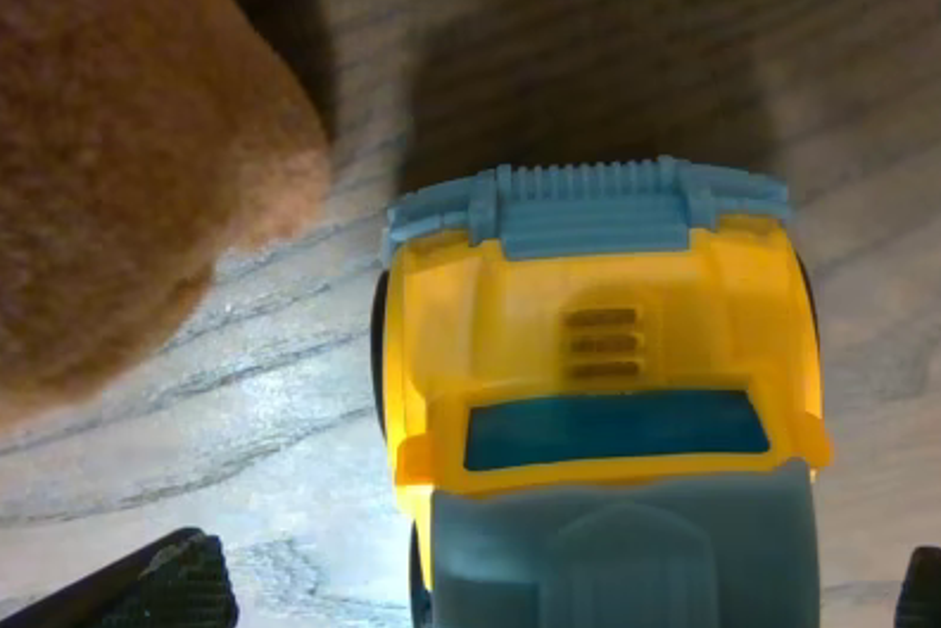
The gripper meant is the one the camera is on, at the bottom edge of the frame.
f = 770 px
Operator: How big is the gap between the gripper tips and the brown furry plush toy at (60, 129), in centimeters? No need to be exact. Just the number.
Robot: 7
